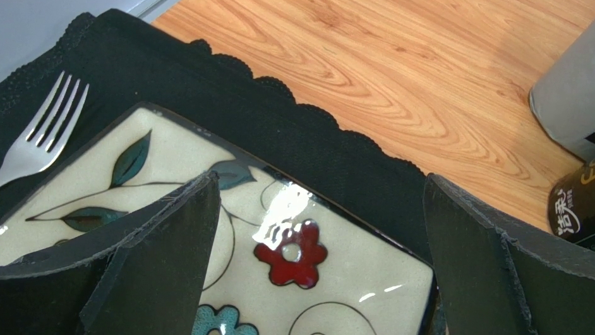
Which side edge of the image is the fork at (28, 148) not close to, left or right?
Right.
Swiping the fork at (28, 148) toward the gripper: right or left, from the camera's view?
Right.
